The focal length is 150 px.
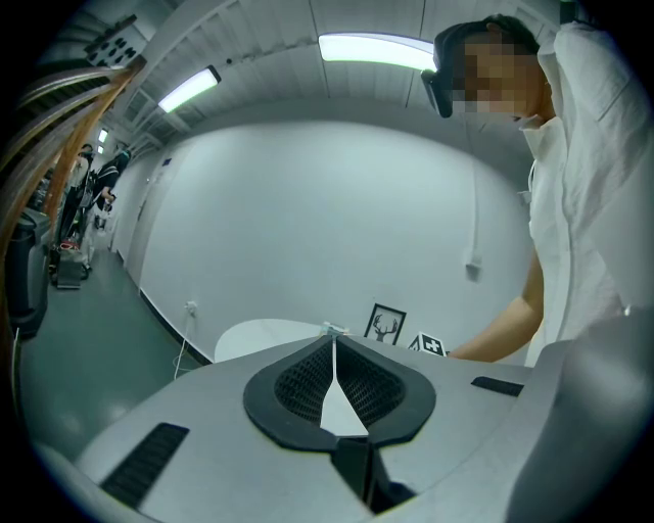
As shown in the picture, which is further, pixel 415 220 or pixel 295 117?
pixel 295 117

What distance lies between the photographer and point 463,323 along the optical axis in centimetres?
69.5

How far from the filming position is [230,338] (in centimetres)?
37.5

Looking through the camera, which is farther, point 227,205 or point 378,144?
point 227,205

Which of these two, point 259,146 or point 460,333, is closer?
point 460,333

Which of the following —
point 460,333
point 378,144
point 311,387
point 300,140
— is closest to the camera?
point 311,387

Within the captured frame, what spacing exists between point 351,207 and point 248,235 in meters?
0.676

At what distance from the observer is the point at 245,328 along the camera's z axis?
1.531 feet

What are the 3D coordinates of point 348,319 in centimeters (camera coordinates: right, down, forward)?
(9.2, 31.5, 79.4)

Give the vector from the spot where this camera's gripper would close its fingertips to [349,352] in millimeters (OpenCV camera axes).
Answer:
(4, 7, -19)

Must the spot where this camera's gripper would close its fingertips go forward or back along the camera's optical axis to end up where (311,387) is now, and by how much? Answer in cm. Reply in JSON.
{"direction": "back", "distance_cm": 3.3}

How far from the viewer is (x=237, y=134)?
1.140 meters

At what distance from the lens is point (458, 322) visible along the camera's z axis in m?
0.701

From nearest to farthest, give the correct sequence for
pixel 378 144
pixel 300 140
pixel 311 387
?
pixel 311 387 → pixel 378 144 → pixel 300 140

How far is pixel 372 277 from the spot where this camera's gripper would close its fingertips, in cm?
72.7

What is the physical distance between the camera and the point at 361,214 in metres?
0.858

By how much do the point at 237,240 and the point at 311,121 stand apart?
3.726 feet

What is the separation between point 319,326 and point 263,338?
332 millimetres

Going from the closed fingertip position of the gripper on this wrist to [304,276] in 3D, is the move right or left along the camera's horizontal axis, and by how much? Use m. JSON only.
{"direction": "left", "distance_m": 0.163}

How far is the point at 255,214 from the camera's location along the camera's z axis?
95.5 centimetres

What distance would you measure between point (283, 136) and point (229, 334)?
1.402 meters

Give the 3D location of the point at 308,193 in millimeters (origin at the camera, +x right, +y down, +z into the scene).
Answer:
(-148, -422, 921)

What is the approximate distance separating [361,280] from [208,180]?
1.546 metres

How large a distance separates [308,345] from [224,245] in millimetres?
1152

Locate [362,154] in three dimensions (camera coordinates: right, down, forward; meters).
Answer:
(0.205, -0.714, 0.913)

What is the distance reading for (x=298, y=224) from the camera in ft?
2.954

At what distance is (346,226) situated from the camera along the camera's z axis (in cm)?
86.0
